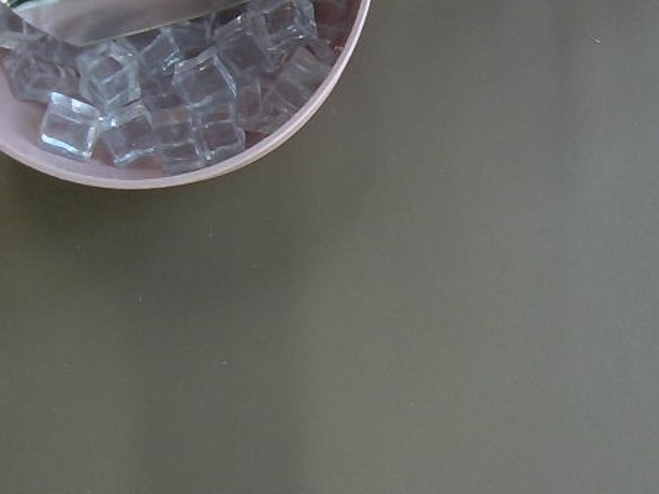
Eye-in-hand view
Say the depth of the spot at pixel (112,270). Give it in centimetres.
37.9
Say the depth of the spot at pixel (87,5). Give it in centimetres.
29.9
Say the depth of the spot at pixel (182,417). Give it in centimetres.
37.1
Say the depth of the spot at pixel (190,178). Give it in centimetres.
28.3
Say the depth of the spot at pixel (354,106). Give it in centimetres.
37.1
Say the depth of the spot at pixel (24,368). Give it in centimetres.
38.0
What is the distance between the camera and the spot at pixel (66,25), in centimetres?
30.8
Give an estimate of the distance between the spot at pixel (87,5) and the spot at pixel (24,368). Give it in centimetres.
19.8
